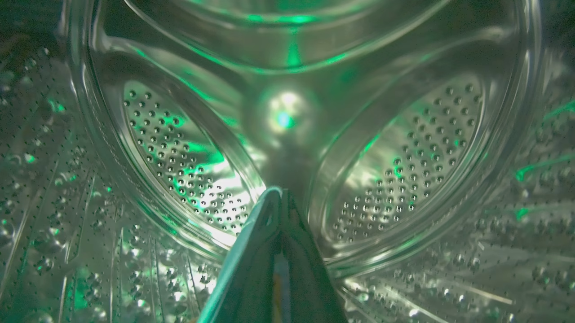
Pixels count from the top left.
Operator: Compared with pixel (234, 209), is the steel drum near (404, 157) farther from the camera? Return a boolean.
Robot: False
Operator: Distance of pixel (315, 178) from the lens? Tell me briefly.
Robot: About 28.4cm from the camera.
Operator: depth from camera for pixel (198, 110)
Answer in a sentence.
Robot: It's about 27.1cm away.
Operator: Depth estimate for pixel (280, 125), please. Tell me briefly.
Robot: Roughly 26.1cm from the viewpoint.
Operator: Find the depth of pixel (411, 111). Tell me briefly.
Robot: 24.7cm.
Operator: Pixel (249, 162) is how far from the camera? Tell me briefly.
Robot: Roughly 29.1cm from the viewpoint.
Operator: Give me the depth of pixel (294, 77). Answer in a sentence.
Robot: I'd estimate 24.2cm.
